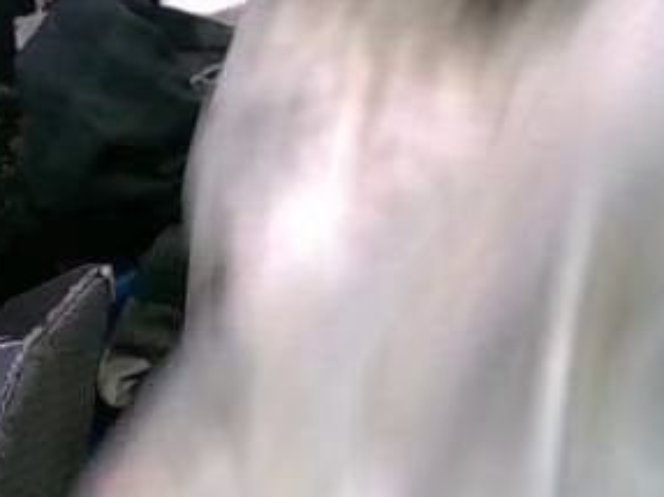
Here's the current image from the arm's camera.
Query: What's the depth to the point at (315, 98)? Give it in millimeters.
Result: 100 millimeters.
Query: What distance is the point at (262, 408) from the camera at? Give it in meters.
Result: 0.08 meters.
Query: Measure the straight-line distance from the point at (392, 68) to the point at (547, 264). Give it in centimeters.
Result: 4 centimeters.
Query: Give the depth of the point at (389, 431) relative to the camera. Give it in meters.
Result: 0.07 meters.
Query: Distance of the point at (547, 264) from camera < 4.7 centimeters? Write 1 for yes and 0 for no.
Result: 0
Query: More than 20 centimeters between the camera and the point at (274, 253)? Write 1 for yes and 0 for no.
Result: 0
